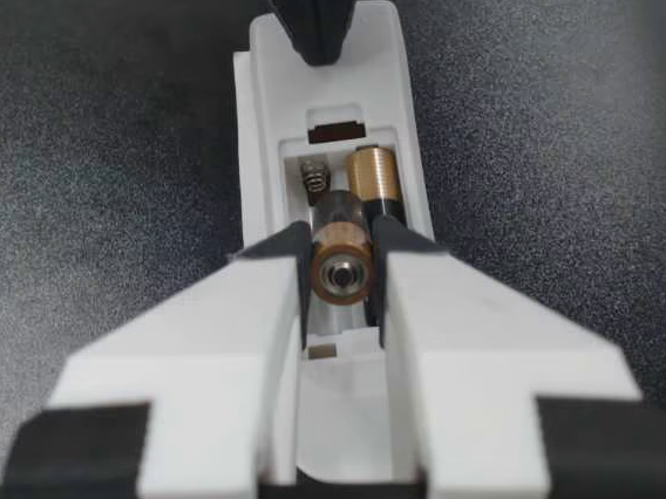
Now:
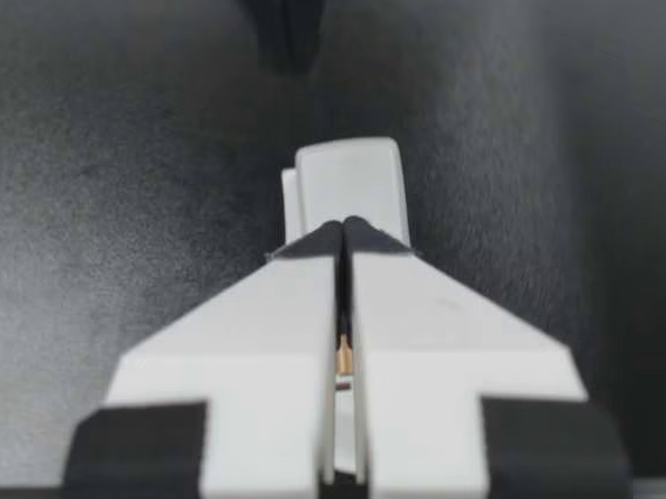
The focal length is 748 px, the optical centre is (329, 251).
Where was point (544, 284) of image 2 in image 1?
[615, 199]
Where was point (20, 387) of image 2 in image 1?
out of view
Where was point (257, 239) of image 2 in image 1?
[198, 148]
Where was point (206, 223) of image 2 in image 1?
[127, 127]
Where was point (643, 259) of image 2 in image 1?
out of view
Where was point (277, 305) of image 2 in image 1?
moved
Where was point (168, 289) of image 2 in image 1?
[69, 221]
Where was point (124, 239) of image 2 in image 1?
[9, 153]
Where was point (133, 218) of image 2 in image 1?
[22, 124]
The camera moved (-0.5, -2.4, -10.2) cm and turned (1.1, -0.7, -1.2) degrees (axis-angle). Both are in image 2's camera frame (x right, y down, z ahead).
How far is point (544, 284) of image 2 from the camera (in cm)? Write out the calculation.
Match in image 1: (615, 199)
Lens distortion: small
Corrected for the turn = (615, 199) rotated by (-1.1, 0.7, 1.2) degrees = (626, 219)
Disparity in x = 626 - 544 = 82 px
Pixels from centre = 626 - 329 = 297 px
Depth = (focal length * move right - pixels from centre * move ahead) / disparity = (748 * (-0.5) - 297 * (-10.2)) / 82 = (-374 - (-3029.4)) / 82 = 2655.4 / 82 = 32.4 cm
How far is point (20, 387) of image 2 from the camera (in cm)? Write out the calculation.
Match in image 1: out of view, so can't triangulate
Depth by eye ~ 31.7 cm
